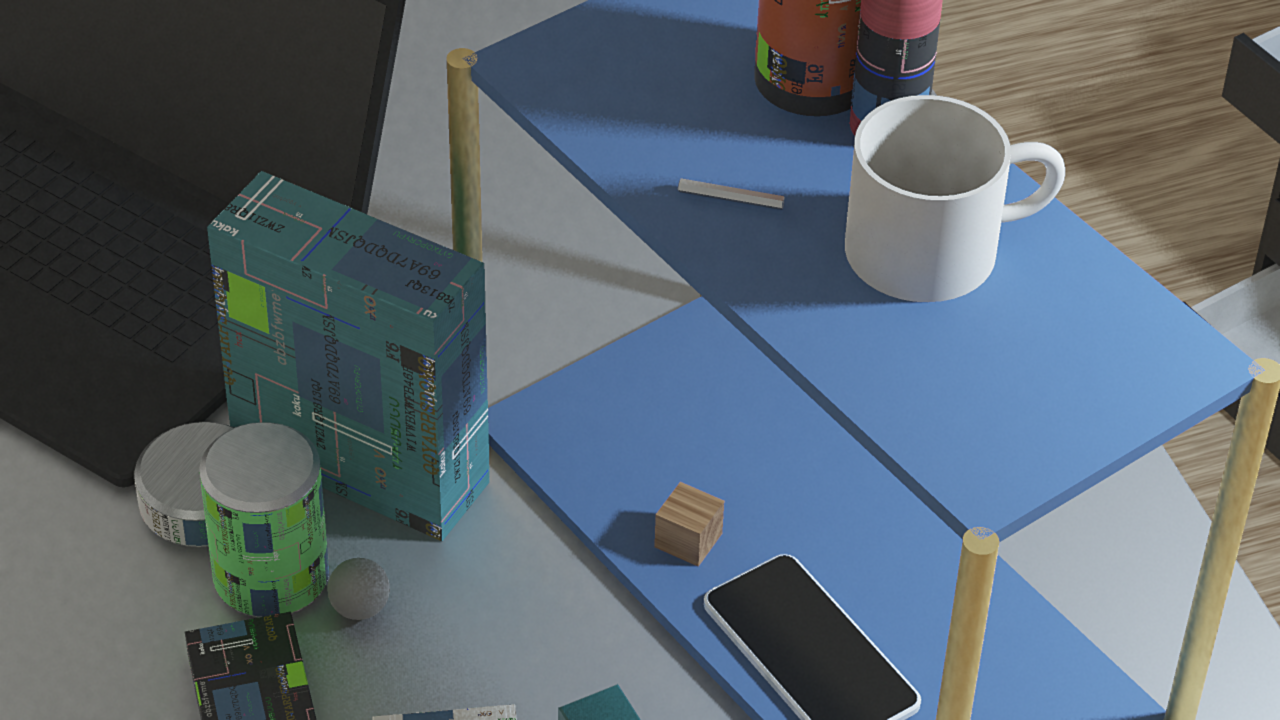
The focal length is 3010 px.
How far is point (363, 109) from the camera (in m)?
2.04
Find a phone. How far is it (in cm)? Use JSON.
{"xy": [808, 645], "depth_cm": 187.7}
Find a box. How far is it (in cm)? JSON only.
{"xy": [356, 348], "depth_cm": 186.4}
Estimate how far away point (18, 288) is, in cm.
209.0
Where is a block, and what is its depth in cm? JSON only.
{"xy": [689, 524], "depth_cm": 191.2}
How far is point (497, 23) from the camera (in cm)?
231.8
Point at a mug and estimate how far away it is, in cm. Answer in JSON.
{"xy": [934, 229], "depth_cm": 161.6}
